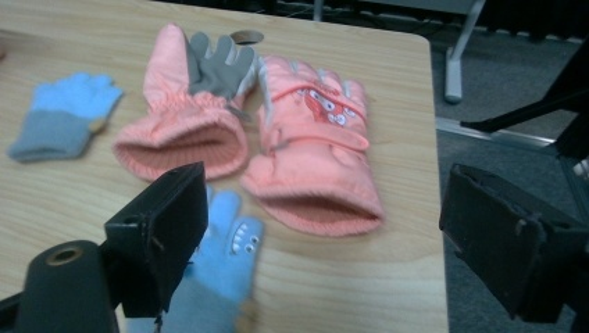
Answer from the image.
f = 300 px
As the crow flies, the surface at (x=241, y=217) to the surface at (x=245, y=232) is 1.4 centimetres.
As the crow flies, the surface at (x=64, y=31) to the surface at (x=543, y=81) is 197.7 centimetres.
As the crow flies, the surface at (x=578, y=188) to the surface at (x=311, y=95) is 126.6 centimetres.
